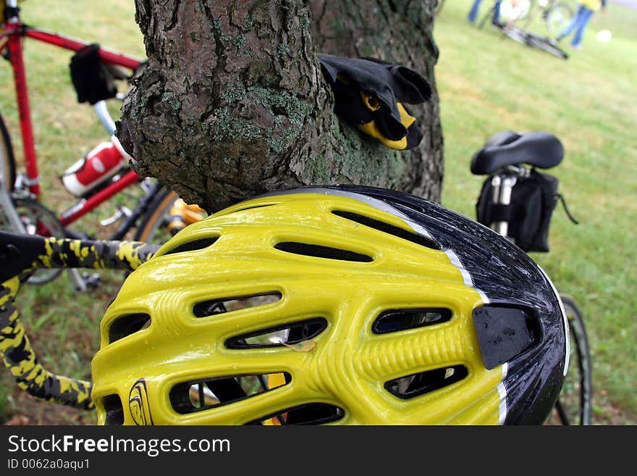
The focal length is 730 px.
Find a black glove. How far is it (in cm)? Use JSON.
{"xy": [376, 98], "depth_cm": 48.9}
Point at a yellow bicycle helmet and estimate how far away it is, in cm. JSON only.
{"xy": [334, 320], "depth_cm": 42.3}
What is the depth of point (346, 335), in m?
0.418
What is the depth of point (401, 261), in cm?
44.2
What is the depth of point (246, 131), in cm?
43.6
